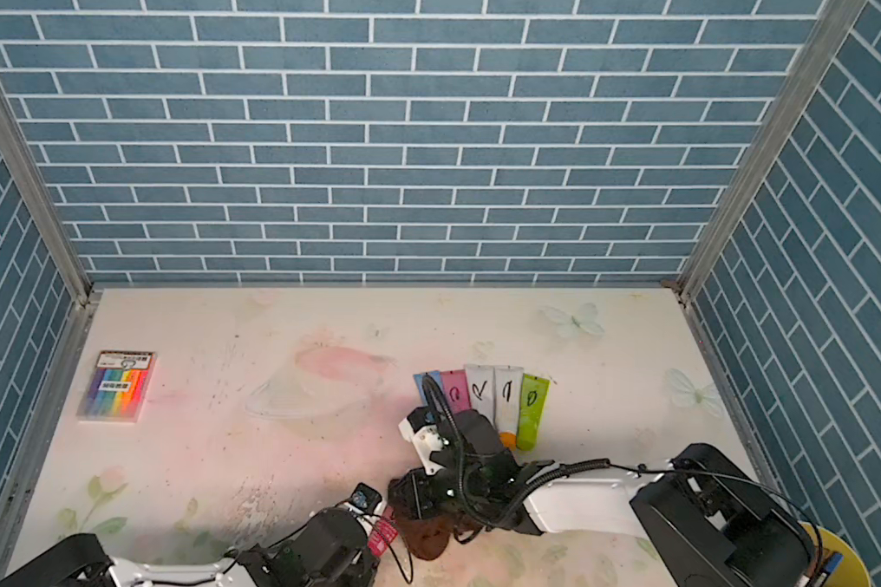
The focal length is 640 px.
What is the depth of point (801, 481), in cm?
97.3
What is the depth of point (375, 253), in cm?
121.8
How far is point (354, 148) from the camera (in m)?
1.037
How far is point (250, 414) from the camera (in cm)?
105.3
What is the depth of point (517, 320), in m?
1.197
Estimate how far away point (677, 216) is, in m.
1.150
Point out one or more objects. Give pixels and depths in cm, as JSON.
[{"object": "rainbow highlighter pen pack", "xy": [118, 383], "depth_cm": 106.9}]
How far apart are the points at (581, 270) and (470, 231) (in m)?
0.256
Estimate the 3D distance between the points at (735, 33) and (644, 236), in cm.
37.5
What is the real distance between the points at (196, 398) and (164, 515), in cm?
20.6
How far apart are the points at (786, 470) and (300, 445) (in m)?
0.763
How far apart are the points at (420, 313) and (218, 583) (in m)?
0.717
